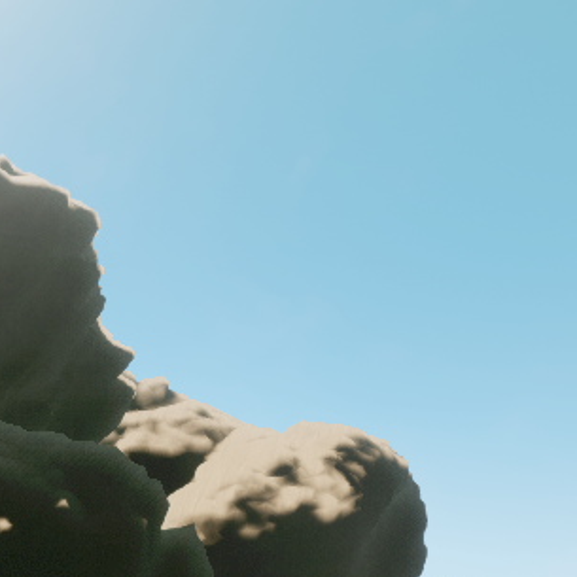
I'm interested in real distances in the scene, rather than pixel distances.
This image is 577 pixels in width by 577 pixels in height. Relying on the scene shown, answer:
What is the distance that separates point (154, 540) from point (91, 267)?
87.5 ft

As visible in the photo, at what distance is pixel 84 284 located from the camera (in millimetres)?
38252

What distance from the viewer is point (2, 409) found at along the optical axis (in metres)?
34.1

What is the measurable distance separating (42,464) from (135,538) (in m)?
3.27

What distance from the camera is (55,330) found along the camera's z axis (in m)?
35.7

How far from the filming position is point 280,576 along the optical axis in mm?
76884

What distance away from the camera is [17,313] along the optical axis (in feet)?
108

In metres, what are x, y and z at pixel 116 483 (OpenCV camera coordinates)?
(-4.97, 5.63, 16.41)

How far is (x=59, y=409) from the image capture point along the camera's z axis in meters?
44.9

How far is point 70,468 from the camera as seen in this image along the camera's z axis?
1558 cm

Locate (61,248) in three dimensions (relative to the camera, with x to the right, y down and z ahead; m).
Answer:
(-15.37, -2.60, 38.98)

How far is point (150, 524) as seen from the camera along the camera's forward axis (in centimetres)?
1590

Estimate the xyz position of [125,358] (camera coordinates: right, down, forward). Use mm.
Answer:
(-14728, 6385, 52178)

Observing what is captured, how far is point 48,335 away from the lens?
35.4 m

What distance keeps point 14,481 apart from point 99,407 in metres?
39.9
